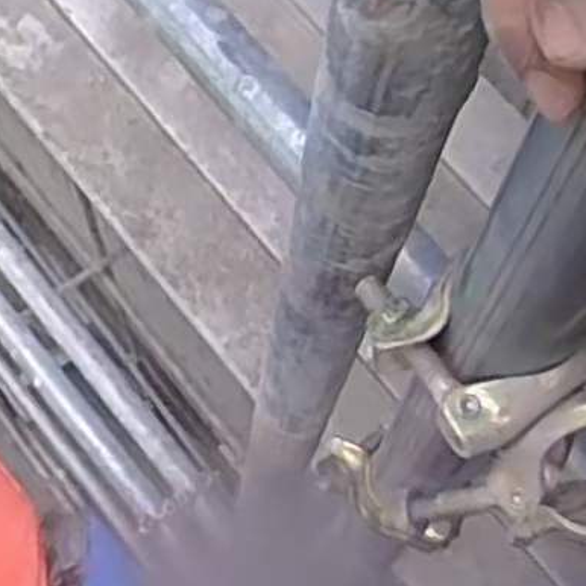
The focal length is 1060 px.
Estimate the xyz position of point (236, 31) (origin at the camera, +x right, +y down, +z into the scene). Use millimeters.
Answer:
(-36, -167, 695)

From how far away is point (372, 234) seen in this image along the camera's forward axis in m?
0.397

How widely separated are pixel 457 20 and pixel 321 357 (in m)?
0.259

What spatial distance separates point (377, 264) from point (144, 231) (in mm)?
1203

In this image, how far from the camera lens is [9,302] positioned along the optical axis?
1668 millimetres

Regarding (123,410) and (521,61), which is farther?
(123,410)

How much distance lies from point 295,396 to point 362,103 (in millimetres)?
286

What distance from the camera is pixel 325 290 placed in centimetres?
44.8

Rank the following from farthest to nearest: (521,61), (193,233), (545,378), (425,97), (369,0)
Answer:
(193,233), (545,378), (425,97), (369,0), (521,61)

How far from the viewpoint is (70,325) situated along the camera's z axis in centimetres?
168.3

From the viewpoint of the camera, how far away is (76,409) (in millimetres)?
1624

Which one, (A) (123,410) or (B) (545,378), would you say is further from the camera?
(A) (123,410)

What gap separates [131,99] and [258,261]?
34.3cm

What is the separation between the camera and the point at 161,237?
1.588m

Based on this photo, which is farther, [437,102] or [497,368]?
[497,368]

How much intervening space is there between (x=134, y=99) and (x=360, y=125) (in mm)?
1414

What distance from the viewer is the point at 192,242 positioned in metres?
1.591

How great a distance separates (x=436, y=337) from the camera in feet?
1.224

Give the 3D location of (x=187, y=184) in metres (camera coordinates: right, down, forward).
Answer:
(-0.161, -0.164, 1.638)

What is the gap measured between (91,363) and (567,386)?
53.28 inches

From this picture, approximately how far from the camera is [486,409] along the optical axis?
36.5cm

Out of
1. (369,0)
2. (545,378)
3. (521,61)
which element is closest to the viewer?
(521,61)

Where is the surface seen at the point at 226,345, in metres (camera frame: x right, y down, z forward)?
(-0.096, 0.076, 1.543)
